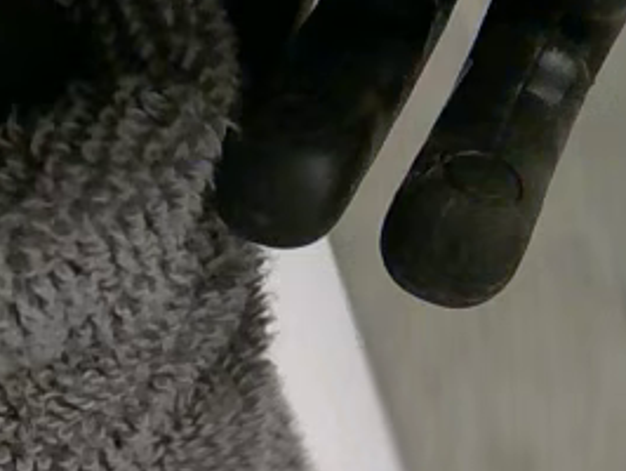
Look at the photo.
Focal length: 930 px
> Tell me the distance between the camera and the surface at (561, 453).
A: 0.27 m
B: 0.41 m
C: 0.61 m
C: 0.61 m
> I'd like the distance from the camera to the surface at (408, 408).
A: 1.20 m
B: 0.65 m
B: 0.65 m
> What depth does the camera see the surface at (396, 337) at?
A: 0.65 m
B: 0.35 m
A: 0.65 m
